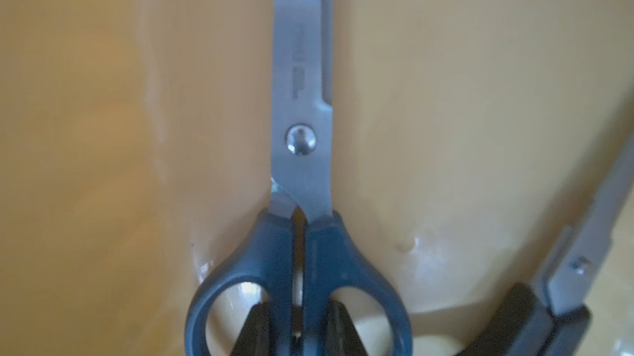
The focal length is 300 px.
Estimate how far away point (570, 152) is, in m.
0.08
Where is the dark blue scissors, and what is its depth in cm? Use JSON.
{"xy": [259, 263], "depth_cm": 8.6}
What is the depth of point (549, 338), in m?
0.09
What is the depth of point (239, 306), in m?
0.10
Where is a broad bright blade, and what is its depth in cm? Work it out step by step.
Pixel: (301, 107)
Edge pixels: (273, 39), (330, 39)
Size in pixels = 330 − 273 = 57 px
Physical size ≈ 1.4 cm
Depth = focal length × physical size / size in pixels = 300 × 1.4 / 57 = 7.4 cm
